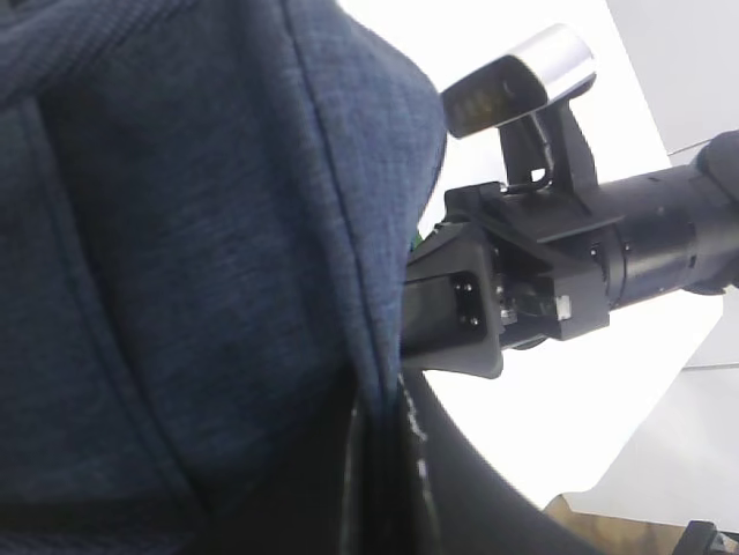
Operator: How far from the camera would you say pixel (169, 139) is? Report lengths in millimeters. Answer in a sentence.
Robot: Relative to the camera, pixel (169, 139) sits at a depth of 104 mm.
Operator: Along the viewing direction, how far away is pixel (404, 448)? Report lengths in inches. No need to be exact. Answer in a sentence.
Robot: From the viewpoint of this photo, pixel (404, 448) is 3 in away.
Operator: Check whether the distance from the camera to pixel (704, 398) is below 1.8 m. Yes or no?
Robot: yes
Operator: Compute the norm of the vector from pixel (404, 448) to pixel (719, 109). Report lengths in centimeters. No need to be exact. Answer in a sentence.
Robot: The distance from pixel (404, 448) to pixel (719, 109) is 85 cm.
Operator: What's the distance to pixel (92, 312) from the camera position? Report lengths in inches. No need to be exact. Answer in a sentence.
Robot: The z-distance from the camera to pixel (92, 312) is 4 in.
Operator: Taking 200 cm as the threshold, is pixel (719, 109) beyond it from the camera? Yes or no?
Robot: no
